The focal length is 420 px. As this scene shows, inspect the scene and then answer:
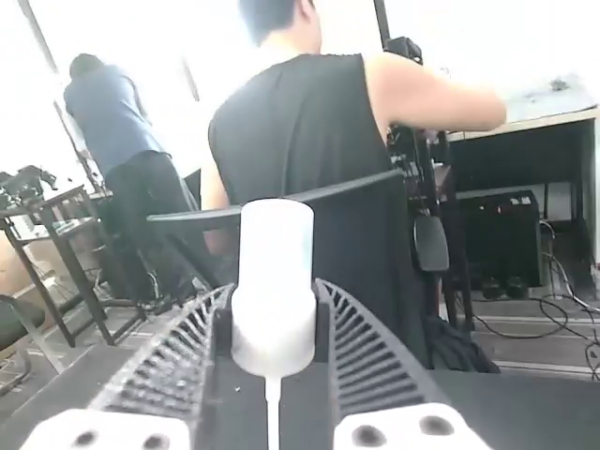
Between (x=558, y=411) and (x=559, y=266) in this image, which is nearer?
(x=558, y=411)

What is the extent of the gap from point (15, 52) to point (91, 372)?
253.8cm

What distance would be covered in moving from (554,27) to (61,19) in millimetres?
2409

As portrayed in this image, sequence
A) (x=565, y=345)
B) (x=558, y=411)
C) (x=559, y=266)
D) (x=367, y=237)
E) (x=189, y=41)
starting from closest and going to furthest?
(x=558, y=411) < (x=367, y=237) < (x=565, y=345) < (x=559, y=266) < (x=189, y=41)

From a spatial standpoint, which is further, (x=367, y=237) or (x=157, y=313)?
(x=157, y=313)

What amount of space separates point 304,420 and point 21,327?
1710 mm

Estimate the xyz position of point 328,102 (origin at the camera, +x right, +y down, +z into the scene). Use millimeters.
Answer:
(56, -193, 702)

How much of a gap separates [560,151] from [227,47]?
4.864 ft

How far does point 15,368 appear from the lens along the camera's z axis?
6.691 ft

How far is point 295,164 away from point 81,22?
2210mm

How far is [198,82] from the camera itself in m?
2.184

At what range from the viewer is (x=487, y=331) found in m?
1.408

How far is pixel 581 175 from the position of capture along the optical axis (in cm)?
147.8

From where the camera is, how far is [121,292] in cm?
224.9

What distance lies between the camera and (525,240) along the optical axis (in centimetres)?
148.5

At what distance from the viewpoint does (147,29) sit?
2179 millimetres

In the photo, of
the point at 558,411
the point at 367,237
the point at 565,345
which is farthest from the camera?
the point at 565,345

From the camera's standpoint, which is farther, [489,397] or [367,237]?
[367,237]

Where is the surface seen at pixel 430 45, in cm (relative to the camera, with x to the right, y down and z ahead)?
(48.5, -62.0, 152.3)

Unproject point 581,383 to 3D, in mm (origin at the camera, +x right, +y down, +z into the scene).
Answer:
(267, 153, 395)

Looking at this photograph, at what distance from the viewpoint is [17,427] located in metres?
0.601

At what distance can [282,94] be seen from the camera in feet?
2.367

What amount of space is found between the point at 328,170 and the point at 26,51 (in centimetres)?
252.1
